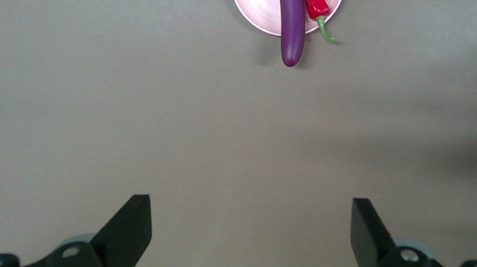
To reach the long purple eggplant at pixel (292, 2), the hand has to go right.
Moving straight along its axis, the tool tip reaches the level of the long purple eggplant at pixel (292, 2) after forty-one centimetres.
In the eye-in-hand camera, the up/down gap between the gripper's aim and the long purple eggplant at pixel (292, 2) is seventeen centimetres up.
